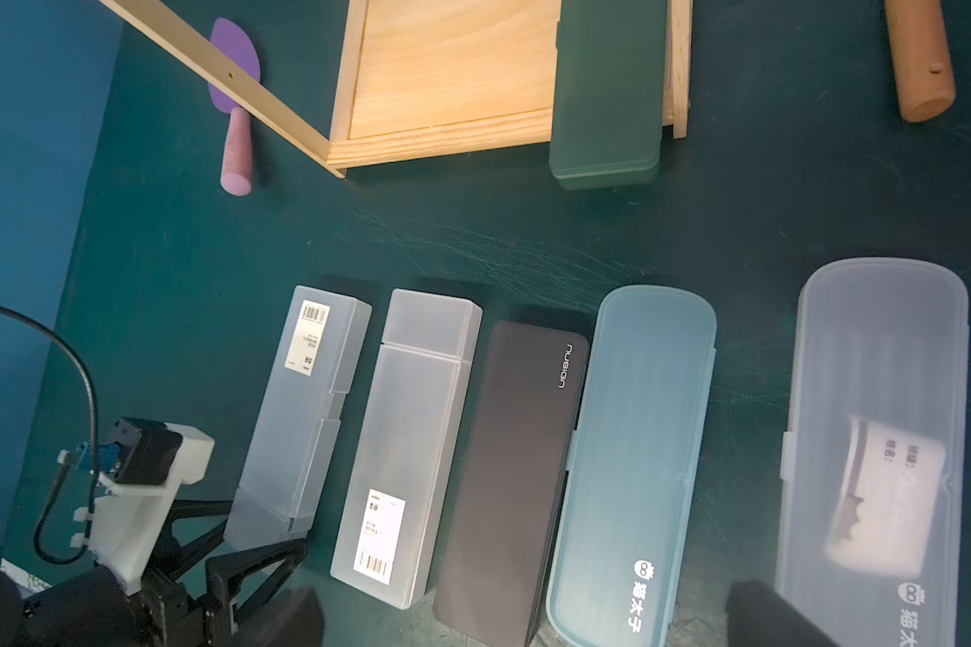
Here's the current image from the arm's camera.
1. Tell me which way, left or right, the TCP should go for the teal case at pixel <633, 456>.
Right
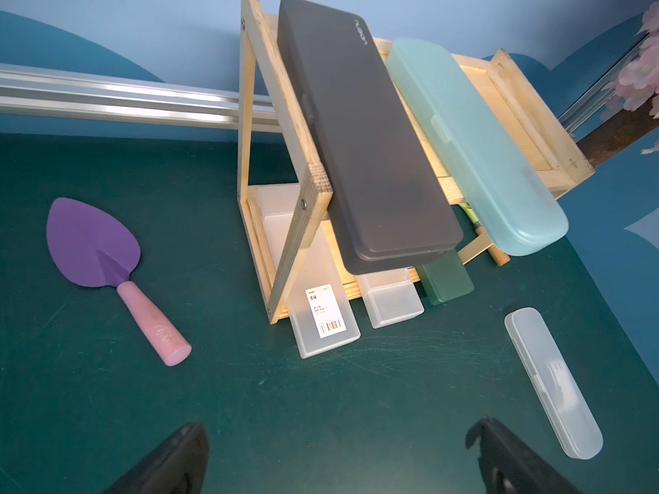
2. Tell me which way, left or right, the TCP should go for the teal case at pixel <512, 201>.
Right
